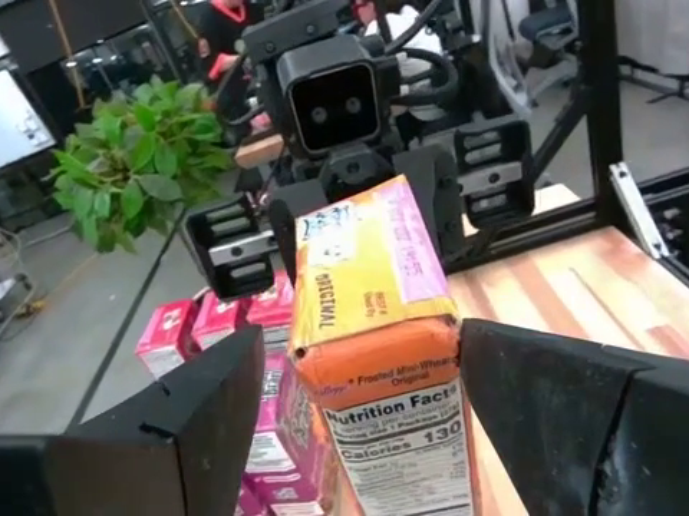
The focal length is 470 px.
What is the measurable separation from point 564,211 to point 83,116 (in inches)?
155.83

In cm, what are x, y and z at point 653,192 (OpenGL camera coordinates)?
(47.7, 10.1, -74.6)

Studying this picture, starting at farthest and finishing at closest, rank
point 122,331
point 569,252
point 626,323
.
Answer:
1. point 122,331
2. point 569,252
3. point 626,323

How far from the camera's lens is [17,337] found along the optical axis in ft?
10.233

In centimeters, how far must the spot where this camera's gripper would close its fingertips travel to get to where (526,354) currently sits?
4.0

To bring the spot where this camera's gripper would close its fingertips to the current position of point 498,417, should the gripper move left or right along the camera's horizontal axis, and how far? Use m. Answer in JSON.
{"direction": "right", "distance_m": 0.026}

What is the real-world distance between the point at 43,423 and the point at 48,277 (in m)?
1.966

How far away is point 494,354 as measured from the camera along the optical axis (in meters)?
0.089

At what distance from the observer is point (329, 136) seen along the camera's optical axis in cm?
25.1

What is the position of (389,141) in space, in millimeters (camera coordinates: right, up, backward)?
(24, 63, -254)

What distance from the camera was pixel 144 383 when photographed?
220.2cm

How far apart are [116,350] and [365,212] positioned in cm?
275.6

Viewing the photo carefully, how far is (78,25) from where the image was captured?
11.325 ft

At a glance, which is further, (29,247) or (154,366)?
(29,247)

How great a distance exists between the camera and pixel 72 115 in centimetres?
363.6

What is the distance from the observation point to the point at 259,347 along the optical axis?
99 millimetres

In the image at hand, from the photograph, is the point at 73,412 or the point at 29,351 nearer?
the point at 73,412

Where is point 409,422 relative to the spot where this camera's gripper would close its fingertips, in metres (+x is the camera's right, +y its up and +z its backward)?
(0.013, -0.020, -0.004)

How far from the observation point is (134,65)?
3549 millimetres

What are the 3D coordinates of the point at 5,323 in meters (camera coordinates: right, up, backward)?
(-2.554, -0.491, -3.299)

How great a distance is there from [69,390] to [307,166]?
2633 millimetres

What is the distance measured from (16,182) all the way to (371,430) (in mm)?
4537

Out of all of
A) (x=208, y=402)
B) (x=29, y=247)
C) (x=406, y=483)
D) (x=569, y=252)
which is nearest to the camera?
(x=208, y=402)

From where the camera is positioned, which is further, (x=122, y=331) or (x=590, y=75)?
(x=122, y=331)

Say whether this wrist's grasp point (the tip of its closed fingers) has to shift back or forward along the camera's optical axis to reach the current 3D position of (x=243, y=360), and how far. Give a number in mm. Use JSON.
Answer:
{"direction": "back", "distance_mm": 24}

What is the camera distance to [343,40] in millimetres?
252

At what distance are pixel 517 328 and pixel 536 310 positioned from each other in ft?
2.065
